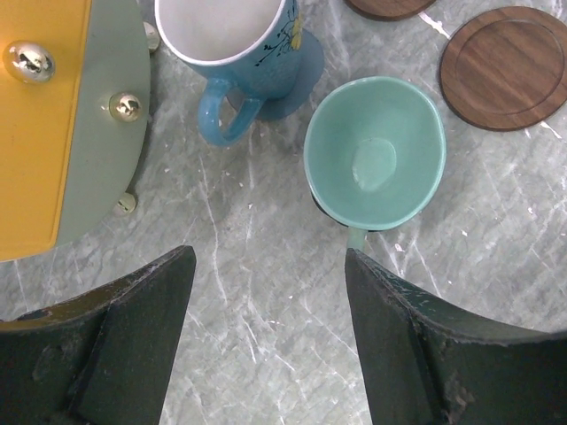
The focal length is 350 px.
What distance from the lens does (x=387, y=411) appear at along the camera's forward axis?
0.096m

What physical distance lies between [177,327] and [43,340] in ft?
0.223

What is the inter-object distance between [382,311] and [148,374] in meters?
0.072

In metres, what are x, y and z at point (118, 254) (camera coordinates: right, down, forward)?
(-0.158, 0.038, 0.332)

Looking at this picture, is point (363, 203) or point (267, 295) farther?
point (267, 295)

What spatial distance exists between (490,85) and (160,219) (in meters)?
0.291

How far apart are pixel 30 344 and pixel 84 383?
20 millimetres

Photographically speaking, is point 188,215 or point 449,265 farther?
point 188,215

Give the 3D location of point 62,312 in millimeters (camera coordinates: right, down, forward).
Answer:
(-50, 22, 77)

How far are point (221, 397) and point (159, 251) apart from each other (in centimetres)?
14.2

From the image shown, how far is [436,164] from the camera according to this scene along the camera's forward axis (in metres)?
0.207

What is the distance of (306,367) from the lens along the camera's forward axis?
11.29 inches

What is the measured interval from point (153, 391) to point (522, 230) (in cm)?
26.1

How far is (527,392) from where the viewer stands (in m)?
0.045

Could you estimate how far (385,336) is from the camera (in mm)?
98

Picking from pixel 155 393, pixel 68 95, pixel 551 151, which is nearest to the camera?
pixel 155 393

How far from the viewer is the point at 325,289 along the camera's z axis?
0.284 metres

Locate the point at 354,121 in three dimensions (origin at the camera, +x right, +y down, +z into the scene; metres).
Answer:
(0.052, -0.067, 0.251)

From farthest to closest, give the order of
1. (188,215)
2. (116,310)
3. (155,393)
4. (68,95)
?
1. (188,215)
2. (68,95)
3. (155,393)
4. (116,310)

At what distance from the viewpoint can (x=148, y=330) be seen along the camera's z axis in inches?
3.98

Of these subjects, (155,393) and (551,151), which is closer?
(155,393)

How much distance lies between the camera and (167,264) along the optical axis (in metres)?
0.114

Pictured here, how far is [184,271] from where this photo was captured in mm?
126
